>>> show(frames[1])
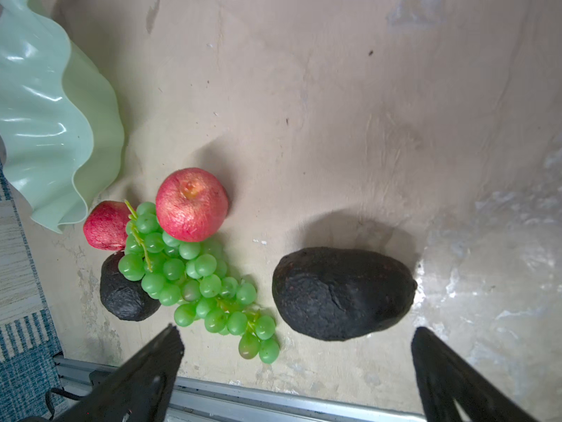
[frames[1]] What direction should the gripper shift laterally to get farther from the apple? right
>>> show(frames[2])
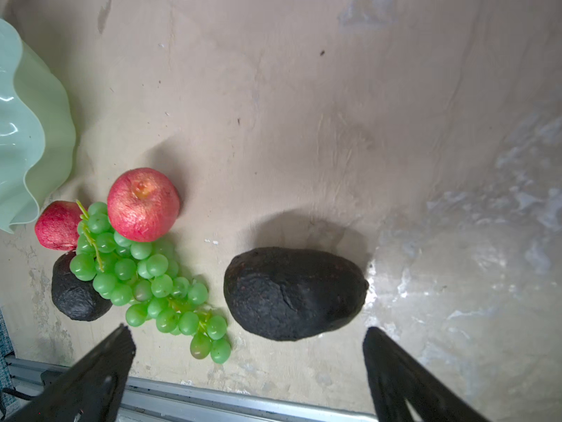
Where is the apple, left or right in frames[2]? left
